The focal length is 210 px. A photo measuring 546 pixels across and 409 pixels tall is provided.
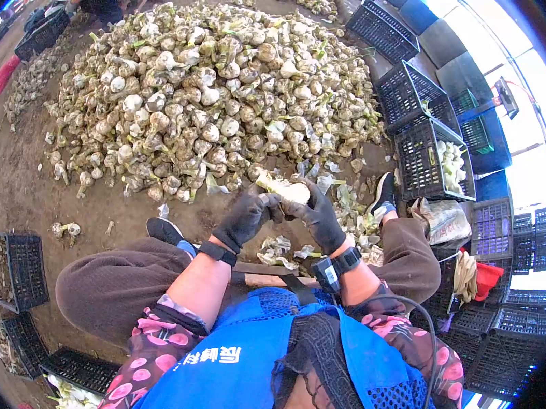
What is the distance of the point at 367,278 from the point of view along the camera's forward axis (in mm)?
347

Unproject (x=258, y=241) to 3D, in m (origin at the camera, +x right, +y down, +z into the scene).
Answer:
(-0.046, 0.118, 0.665)

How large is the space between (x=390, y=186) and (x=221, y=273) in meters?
0.785

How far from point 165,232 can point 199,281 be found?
338 millimetres

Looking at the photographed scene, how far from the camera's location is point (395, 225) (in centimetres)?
62.5

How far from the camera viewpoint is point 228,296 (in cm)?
35.8

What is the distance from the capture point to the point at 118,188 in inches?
22.43

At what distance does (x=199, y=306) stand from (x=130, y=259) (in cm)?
15.5

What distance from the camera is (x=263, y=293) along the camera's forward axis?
0.349m

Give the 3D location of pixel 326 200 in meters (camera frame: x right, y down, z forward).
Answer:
(0.100, -0.008, 0.383)

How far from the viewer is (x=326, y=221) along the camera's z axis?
0.363m

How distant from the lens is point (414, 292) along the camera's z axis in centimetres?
39.4

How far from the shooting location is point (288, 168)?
0.718 metres

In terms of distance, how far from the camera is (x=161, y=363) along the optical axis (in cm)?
16.1

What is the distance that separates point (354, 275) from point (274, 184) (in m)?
0.225

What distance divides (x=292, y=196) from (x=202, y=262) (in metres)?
0.194

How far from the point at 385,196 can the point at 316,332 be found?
76.8 centimetres

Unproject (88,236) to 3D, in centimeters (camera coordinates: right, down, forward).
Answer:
(-63.0, 11.1, 50.4)
